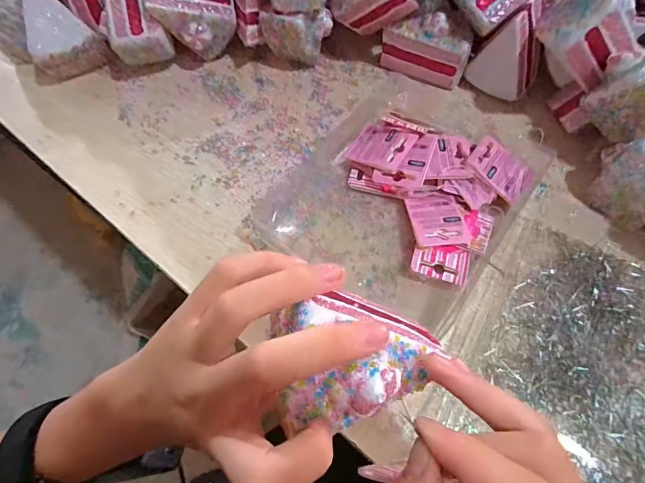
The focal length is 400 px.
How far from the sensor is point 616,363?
292 mm

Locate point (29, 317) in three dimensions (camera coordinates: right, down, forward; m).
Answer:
(-0.777, 0.200, 1.108)

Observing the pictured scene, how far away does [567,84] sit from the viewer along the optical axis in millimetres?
381

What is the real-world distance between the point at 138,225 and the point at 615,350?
400 millimetres

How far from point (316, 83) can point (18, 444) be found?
0.383 m

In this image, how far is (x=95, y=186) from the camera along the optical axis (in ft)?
1.258

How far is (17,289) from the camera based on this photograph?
3.713 ft

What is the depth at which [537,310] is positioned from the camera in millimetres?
310

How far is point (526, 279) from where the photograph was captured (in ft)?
1.053

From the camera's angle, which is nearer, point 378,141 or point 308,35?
point 378,141

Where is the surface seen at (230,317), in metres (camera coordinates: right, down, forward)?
(-0.036, 0.030, 0.160)

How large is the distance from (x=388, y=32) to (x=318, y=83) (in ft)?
0.291

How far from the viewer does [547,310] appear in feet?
1.015

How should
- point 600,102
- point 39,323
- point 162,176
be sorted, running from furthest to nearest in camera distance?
point 39,323 > point 162,176 > point 600,102

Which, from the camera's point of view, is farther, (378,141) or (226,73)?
(226,73)

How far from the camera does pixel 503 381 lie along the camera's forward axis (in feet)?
0.954

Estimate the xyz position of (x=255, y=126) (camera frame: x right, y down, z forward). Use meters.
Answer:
(-0.068, -0.118, 0.409)

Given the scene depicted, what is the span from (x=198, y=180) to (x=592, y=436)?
373mm

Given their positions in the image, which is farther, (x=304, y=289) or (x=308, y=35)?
(x=308, y=35)

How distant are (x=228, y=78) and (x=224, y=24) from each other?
5.3 cm

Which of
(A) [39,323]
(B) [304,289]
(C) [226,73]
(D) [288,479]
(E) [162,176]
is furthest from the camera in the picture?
(A) [39,323]

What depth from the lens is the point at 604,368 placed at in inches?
11.40

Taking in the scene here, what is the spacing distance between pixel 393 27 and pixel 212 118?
0.680ft
